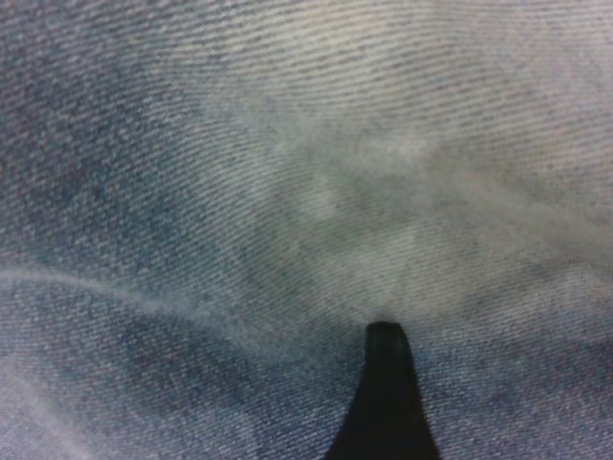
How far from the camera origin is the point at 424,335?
0.125 meters

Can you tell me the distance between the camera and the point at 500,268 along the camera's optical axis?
12.2cm

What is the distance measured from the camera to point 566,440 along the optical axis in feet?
0.409

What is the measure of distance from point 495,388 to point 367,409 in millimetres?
47

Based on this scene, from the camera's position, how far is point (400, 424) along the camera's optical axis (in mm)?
88

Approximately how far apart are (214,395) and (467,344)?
0.056 meters

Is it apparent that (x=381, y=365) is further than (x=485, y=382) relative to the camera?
No

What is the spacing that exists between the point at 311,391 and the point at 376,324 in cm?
2.2

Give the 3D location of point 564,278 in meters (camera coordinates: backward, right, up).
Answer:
(-0.123, 0.052, -0.009)

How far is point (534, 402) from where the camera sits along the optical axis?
126 mm

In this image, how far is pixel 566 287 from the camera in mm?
123

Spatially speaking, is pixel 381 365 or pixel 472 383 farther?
pixel 472 383

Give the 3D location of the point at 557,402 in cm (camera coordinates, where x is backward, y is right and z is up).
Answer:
(-12.5, 5.2, -3.5)

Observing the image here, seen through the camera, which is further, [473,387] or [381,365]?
[473,387]

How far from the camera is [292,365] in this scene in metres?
0.130

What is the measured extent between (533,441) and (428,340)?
0.101 feet

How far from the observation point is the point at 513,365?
126 mm
